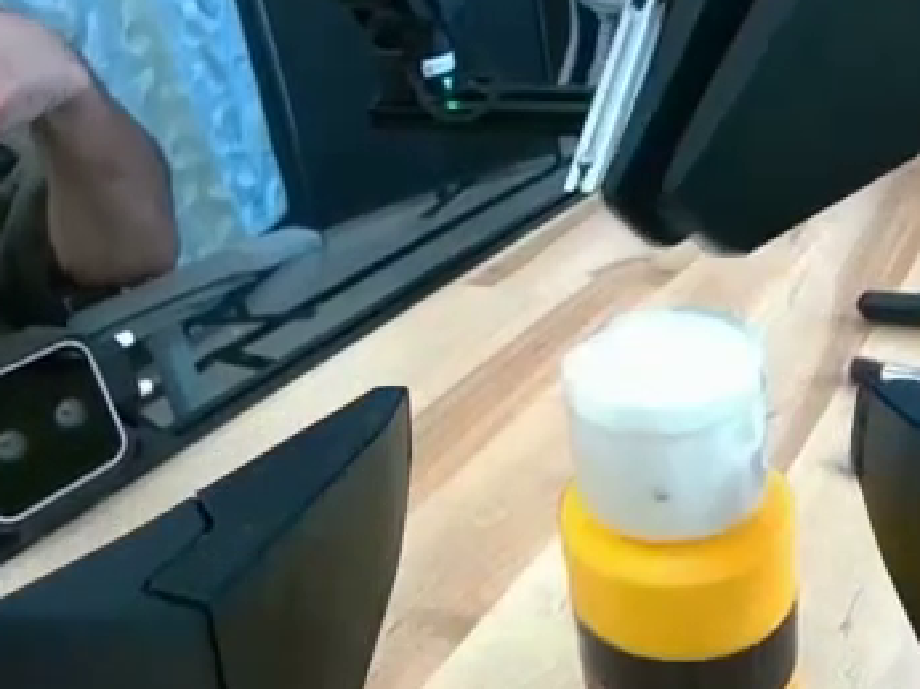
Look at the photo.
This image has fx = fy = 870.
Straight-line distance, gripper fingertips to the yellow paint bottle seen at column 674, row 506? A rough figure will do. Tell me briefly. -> Something like 0.01 m.
